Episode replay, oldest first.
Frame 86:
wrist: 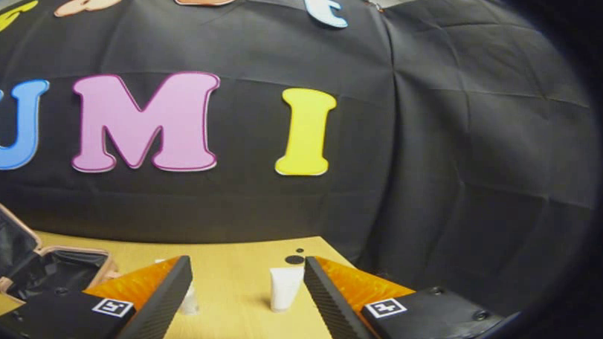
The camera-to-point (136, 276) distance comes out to 8cm.
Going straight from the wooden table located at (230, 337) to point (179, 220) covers 37cm.
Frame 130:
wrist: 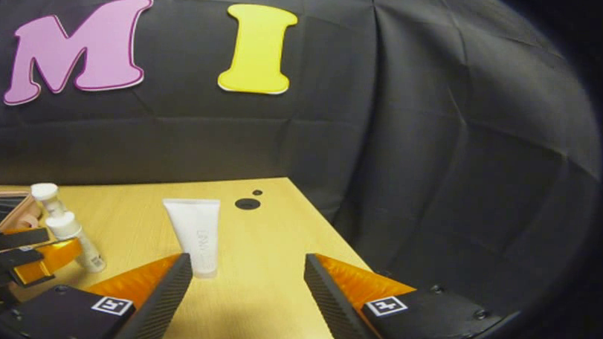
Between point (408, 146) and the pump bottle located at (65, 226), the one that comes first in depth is the pump bottle located at (65, 226).
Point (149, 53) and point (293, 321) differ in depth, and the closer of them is point (293, 321).
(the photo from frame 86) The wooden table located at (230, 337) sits 27cm from the camera.
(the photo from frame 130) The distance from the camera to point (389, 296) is 8cm.
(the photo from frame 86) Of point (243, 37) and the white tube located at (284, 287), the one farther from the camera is point (243, 37).
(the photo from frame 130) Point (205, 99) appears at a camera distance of 42cm.
